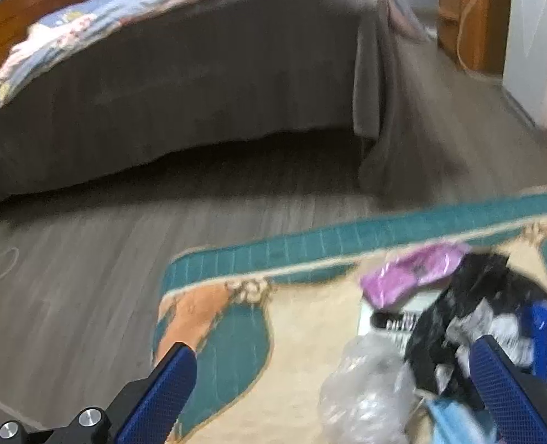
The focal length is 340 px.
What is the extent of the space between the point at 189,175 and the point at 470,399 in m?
0.906

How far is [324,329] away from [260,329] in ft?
0.194

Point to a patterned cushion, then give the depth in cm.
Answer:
(228, 341), 29.9 cm

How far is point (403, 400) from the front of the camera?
0.193 m

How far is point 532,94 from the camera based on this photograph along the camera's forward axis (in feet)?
2.653

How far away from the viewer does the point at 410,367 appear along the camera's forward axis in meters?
0.222

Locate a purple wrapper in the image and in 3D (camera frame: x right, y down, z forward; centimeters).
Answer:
(411, 265), at (12.2, 3.8, 28.3)

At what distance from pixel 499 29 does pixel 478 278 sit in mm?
1482

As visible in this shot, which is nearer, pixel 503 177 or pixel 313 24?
pixel 313 24

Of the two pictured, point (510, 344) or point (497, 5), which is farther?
point (497, 5)

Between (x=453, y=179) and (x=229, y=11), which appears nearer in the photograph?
(x=229, y=11)

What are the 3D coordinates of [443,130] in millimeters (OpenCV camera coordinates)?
(507, -293, 925)

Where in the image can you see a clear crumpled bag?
(366,403)

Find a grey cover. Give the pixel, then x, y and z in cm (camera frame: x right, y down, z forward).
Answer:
[180, 66], at (-22.6, -35.5, 70.7)

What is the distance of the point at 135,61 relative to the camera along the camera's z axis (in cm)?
71.6

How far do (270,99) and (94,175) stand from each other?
2.047ft

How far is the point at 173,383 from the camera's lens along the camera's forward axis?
9.4 cm

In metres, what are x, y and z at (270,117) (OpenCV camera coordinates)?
(-0.013, -0.232, 0.735)

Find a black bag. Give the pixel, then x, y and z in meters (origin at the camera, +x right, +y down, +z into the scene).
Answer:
(467, 308), at (0.137, 0.061, 0.208)

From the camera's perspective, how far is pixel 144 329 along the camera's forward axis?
60.7cm

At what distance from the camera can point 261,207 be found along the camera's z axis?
2.613 ft

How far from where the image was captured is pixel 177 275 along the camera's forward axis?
0.367m
